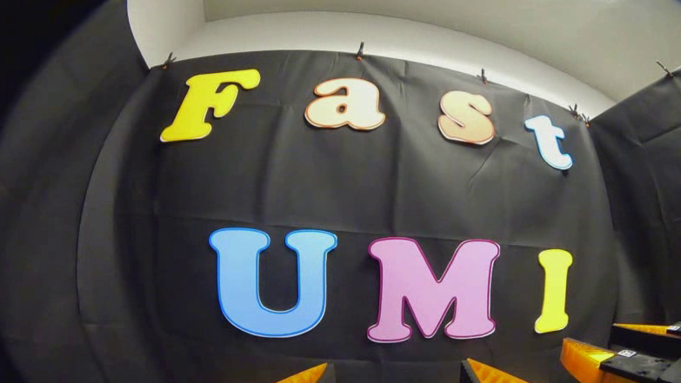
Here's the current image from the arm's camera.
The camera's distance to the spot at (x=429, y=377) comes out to 53.0 centimetres.
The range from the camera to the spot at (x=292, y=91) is 77.6 centimetres.
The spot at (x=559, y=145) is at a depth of 76.4 centimetres.
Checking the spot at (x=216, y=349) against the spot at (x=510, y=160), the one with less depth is the spot at (x=216, y=349).
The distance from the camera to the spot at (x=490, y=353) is 53.9 centimetres.
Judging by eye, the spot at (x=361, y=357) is 55.2 centimetres from the camera.
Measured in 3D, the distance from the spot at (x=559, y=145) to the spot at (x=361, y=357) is 101.7 centimetres.
